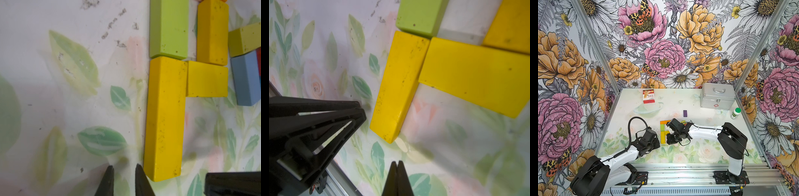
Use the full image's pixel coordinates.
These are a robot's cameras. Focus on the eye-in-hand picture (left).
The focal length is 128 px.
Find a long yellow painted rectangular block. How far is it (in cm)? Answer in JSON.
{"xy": [164, 119], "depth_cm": 9.9}
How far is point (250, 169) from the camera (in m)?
0.190
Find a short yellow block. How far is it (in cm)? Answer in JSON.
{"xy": [207, 79], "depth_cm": 12.0}
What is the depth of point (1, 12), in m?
0.068
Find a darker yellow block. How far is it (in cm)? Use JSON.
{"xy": [213, 30], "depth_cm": 12.3}
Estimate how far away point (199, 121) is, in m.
0.139
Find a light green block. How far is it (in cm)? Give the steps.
Location: (169, 24)
Endpoints: (149, 24), (188, 25)
Span in the image = sqrt((188 - 149)^2 + (25 - 24)^2) = 39 px
Real span ≈ 3.3 cm
Depth = focal length * real span / span in the image = 128 * 3.3 / 39 = 10.8 cm
